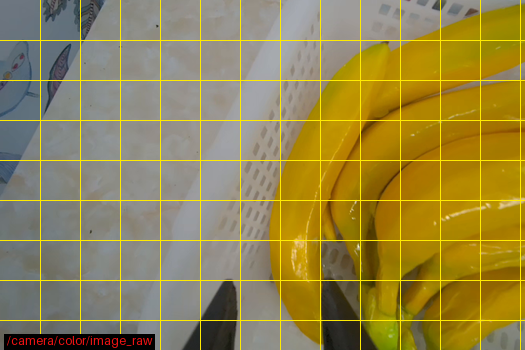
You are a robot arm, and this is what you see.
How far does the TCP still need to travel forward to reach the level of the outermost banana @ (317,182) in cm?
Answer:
7.2 cm in the pointing direction.
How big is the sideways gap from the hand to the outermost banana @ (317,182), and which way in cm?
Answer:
2.3 cm right.
